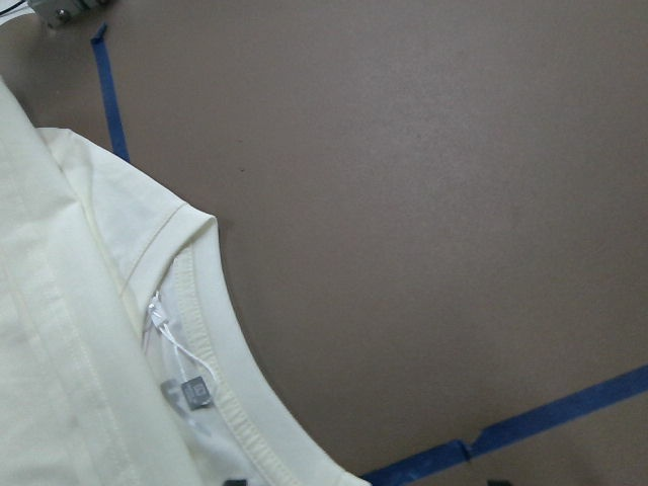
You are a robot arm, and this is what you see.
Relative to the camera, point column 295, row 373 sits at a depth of 24.0cm.
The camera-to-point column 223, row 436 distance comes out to 23.6cm.
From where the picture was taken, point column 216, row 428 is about 23.8cm away.
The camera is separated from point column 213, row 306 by 26.2cm.
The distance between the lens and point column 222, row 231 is 27.8cm.
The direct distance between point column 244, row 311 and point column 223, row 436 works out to 6.4cm.
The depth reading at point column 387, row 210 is 26.2cm.
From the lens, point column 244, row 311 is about 25.8cm away.
